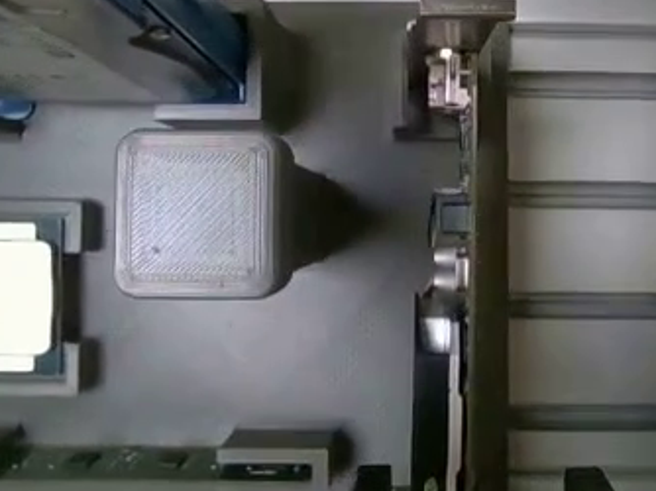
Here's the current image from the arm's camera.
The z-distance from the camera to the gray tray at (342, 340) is 27.3 centimetres.
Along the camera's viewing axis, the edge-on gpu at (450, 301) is 19.9 centimetres out.
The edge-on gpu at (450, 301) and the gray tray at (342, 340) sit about 8.0 centimetres from each other.
